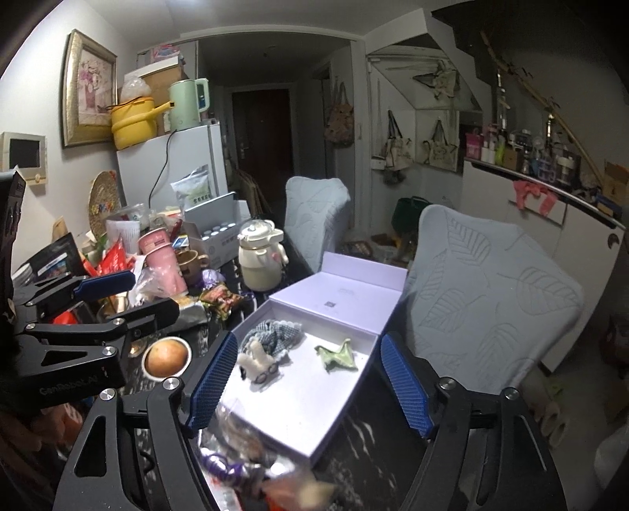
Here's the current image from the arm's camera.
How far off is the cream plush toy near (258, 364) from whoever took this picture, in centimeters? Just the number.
34.9
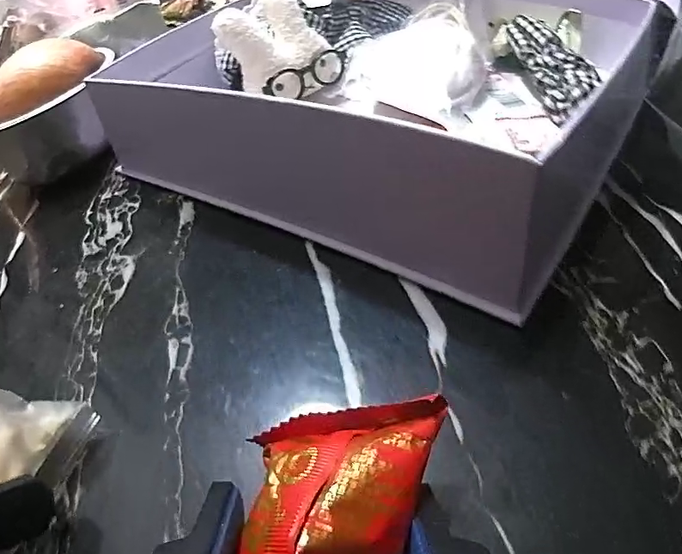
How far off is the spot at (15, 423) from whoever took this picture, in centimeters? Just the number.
13.7
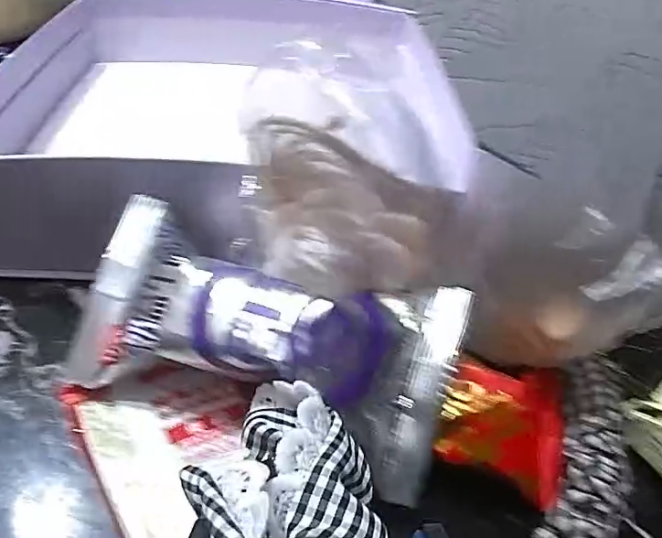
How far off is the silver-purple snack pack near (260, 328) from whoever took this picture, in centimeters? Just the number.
14.4
